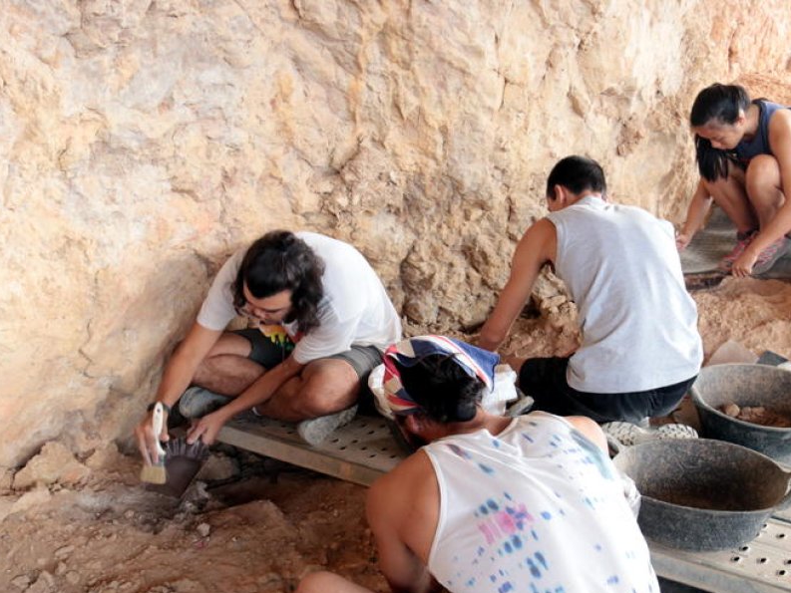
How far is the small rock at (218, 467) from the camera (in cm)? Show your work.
Edges: (199, 471), (239, 471)
Real span ≈ 14.6 cm
Apparent span = 239 - 199 = 40 px
Focal length ≈ 920 px
Depth = focal length × real span / apparent span = 920 × 14.6 / 40 = 335.8 cm
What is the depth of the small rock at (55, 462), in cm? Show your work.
Edges: (13, 478), (89, 470)
Real span ≈ 24.8 cm
Apparent span = √((89 - 13)² + (478 - 470)²) = 76 px
Depth = focal length × real span / apparent span = 920 × 24.8 / 76 = 300.2 cm
